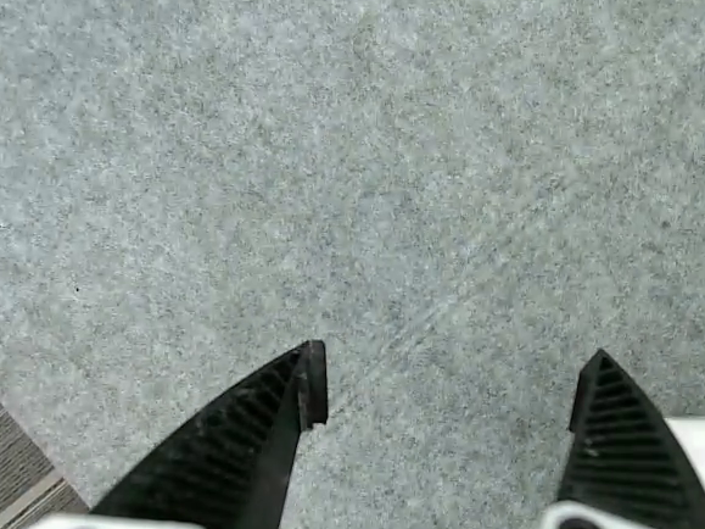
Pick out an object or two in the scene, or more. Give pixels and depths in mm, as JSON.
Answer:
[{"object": "dark floor strip", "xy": [1, 485], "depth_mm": 546}]

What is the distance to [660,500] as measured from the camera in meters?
0.082

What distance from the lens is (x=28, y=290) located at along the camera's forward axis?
0.279 meters

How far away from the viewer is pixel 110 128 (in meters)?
0.279

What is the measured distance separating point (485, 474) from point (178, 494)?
0.222m

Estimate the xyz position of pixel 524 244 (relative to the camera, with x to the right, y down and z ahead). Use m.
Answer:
(0.084, -0.010, 0.274)

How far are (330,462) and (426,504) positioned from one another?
51 mm

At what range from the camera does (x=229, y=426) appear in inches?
3.96

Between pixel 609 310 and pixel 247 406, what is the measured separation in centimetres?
22.2

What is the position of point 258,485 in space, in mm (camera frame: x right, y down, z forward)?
(-15, 36, 92)

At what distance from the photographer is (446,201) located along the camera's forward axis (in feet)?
0.903

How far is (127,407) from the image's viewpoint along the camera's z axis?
0.913ft

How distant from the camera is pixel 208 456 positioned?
93 millimetres

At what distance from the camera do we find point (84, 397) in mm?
278

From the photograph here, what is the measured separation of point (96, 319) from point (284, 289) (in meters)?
0.096
